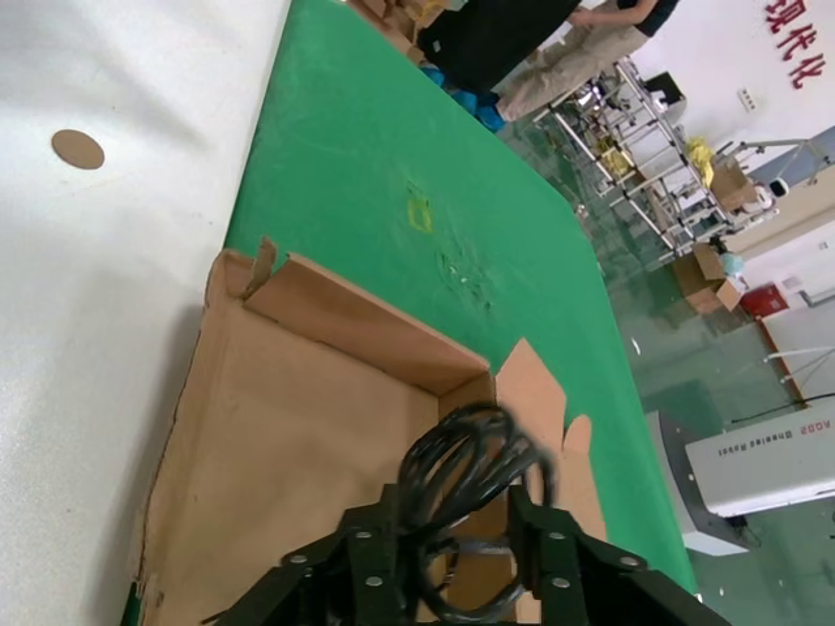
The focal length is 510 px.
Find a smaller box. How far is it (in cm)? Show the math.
Position in the image: (706, 287)
Edge pixels: (688, 254), (720, 306)
Span in the image = √((720 − 688)² + (306 − 254)²) = 61 px
True span ≈ 58.8 cm
Depth = focal length × true span / span in the image = 510 × 58.8 / 61 = 491.6 cm
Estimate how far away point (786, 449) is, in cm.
193.3
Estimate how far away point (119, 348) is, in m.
0.25
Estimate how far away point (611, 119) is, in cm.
422.0
